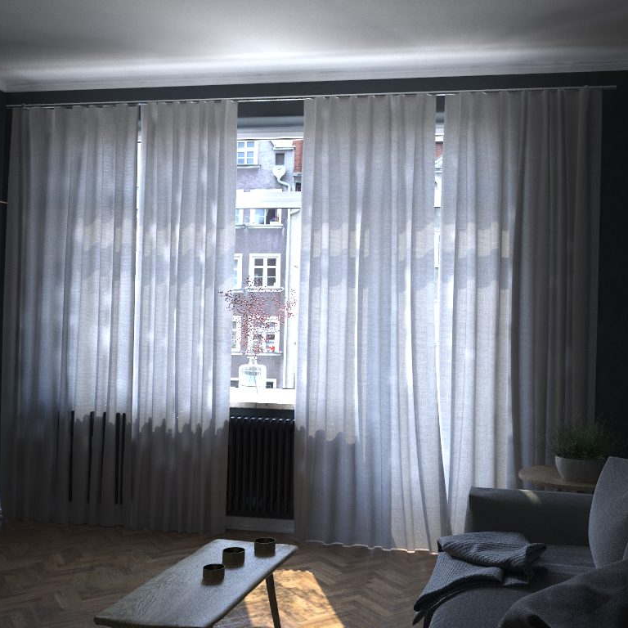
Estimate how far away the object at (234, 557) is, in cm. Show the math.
Opposite edges: (202, 574), (275, 540)
Real size ≈ 25.6 cm
Size in the image = √((275 − 202)² + (574 − 540)²) = 81 px
Focal length ≈ 730 px
Depth = focal length × real size ÷ size in the image = 730 × 25.6 ÷ 81 = 230.7 cm
